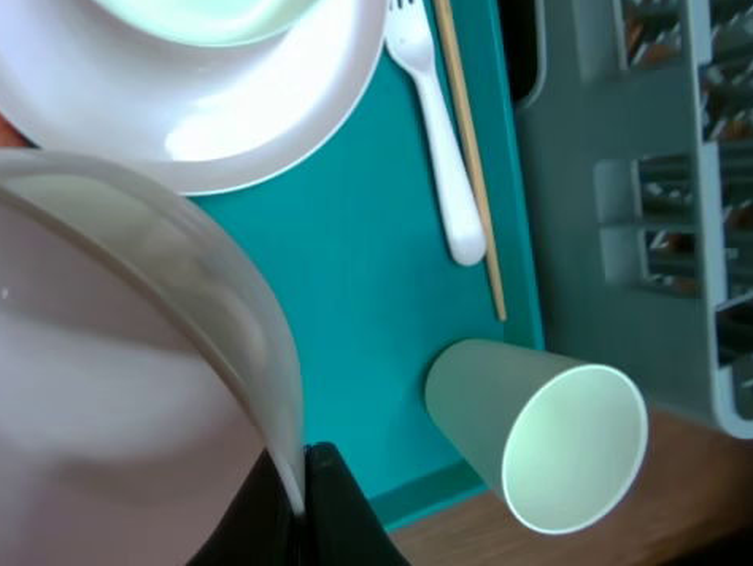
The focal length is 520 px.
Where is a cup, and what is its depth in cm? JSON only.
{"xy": [507, 399], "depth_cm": 22.1}
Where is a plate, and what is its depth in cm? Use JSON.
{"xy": [202, 115], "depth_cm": 23.4}
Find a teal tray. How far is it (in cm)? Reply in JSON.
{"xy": [337, 229], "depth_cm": 26.5}
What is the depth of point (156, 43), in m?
0.224
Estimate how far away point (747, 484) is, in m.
0.380
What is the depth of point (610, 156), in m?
0.230
